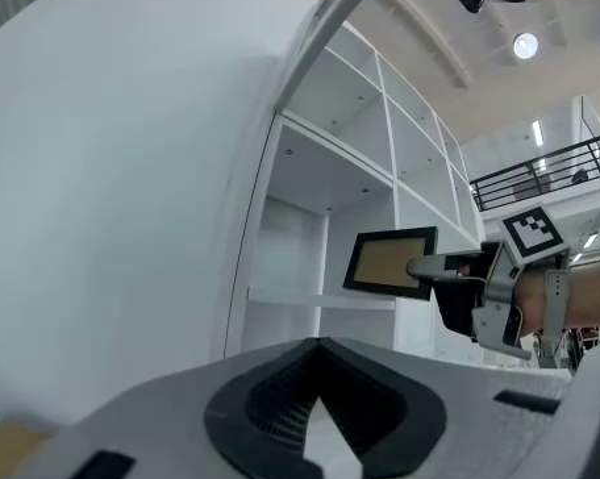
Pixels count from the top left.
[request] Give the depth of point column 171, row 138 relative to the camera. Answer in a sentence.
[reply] The range from the camera to point column 171, row 138 is 41cm.
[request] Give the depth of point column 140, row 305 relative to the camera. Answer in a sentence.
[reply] The range from the camera to point column 140, row 305 is 33cm.
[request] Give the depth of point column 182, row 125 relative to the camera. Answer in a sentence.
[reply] The range from the camera to point column 182, row 125 is 42cm.
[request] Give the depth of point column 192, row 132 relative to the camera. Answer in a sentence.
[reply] The range from the camera to point column 192, row 132 is 43cm.
